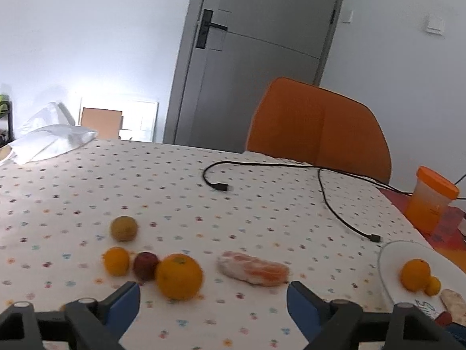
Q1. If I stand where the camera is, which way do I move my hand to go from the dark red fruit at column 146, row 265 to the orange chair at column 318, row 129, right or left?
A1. Right.

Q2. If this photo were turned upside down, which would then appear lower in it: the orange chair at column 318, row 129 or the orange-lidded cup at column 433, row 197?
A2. The orange chair.

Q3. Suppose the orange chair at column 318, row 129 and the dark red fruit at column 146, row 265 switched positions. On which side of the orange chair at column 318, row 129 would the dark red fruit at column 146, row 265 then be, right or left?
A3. Right.

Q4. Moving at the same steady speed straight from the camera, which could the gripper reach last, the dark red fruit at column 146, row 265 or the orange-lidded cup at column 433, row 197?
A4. The orange-lidded cup.

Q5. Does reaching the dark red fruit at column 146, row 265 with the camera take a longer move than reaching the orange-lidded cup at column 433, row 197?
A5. No.

